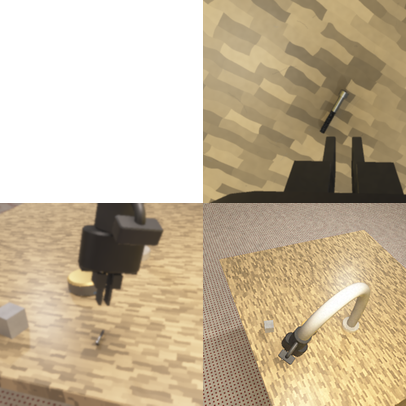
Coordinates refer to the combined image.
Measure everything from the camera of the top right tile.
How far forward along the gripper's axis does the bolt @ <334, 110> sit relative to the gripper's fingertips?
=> Around 66 mm to go.
